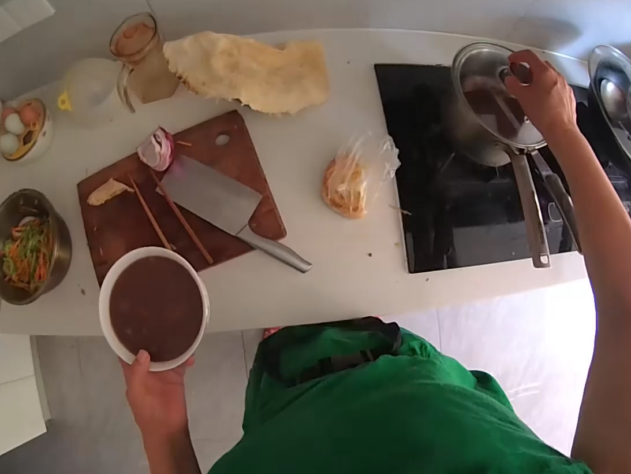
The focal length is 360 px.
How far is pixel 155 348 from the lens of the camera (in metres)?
0.366

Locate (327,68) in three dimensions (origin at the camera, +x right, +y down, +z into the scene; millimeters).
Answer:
(26, -341, 663)

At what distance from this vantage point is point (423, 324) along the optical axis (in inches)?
54.26

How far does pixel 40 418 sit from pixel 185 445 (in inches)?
58.78

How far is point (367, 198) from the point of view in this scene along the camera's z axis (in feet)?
1.945

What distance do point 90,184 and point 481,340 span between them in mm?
1538

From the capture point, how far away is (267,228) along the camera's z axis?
1.912 feet

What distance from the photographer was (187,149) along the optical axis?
0.604m

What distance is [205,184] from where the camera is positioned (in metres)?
0.588

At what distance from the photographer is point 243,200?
1.915 feet

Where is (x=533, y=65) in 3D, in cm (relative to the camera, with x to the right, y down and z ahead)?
(28.4, -22.6, 36.1)

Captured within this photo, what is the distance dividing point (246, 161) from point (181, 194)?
0.419 ft

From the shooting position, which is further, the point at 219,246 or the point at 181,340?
the point at 219,246

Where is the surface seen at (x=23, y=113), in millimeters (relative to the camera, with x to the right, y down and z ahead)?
(-607, -264, 520)

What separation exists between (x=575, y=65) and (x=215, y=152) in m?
1.033

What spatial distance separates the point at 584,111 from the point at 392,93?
0.476 metres

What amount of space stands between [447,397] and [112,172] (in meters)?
0.635

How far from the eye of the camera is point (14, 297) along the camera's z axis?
479mm

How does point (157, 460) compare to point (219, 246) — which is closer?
point (157, 460)

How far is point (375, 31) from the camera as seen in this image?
2.269 ft
